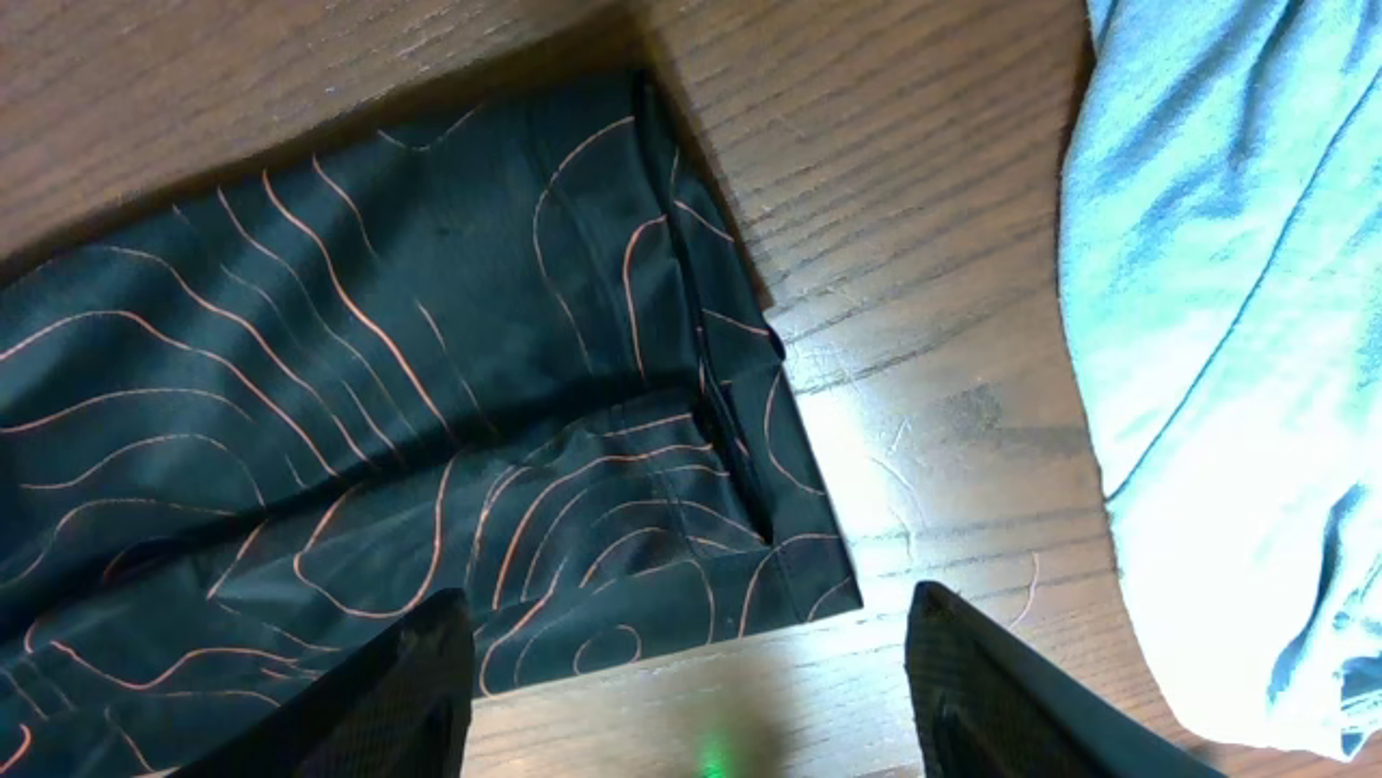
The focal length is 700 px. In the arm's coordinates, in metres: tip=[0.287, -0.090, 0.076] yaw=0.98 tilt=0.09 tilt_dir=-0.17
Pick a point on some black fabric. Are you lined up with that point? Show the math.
Black fabric: pixel (391, 381)
Where the gripper would land: (673, 365)
Error right in the image ≈ -0.071 m
Error up in the image ≈ -0.009 m
Image right, in the arm's axes = (cos(yaw), sin(yaw)) = (cos(0.98), sin(0.98)) = (0.557, 0.830)
Image up, in the arm's axes = (-sin(yaw), cos(yaw)) = (-0.830, 0.557)
Move = error right × image right + error up × image up = -0.071 × (0.557, 0.830) + (-0.009) × (-0.830, 0.557) = (-0.032, -0.064) m
Target = tip + move = (0.287, -0.090) + (-0.032, -0.064) = (0.255, -0.154) m
Distance to move = √((-0.032)² + (-0.064)²) = 0.072 m
Lined up (within 0.02 m)? 0.072 ≥ 0.02, so no
